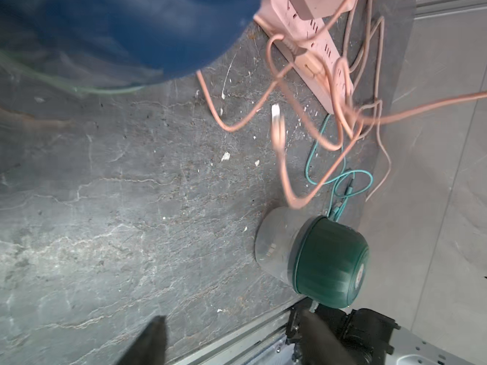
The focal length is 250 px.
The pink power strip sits 22.0 cm from the gripper's fingertips.
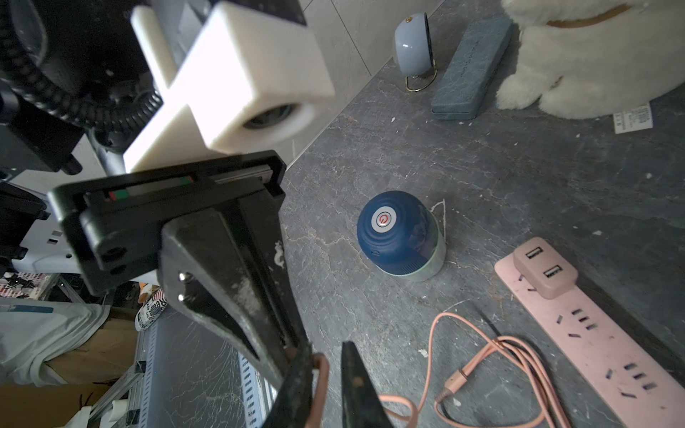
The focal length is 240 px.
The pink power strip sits 25.4 cm from the gripper's fingertips.
